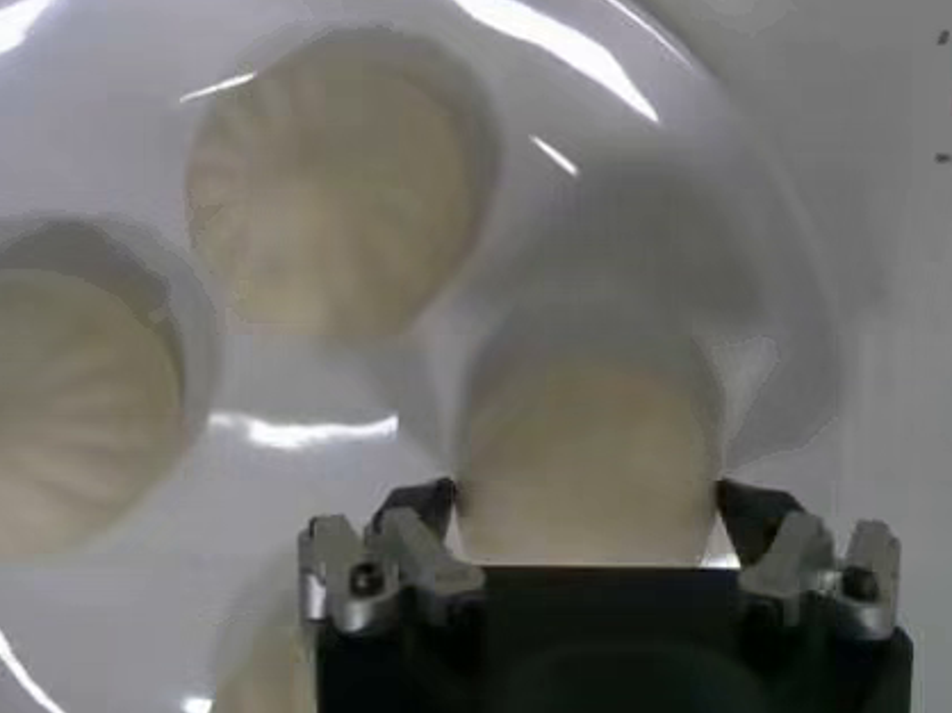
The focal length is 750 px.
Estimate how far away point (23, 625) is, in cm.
23.1
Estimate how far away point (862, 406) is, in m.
0.256
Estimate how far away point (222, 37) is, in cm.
21.5
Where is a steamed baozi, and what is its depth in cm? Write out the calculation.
Pixel: (10, 408)
Edges: (11, 272), (11, 556)
Size in pixels = 556 - 272 = 284 px
Real size ≈ 7.6 cm
Distance from the camera = focal length * real size / size in pixels = 750 * 7.6 / 284 = 20.1 cm
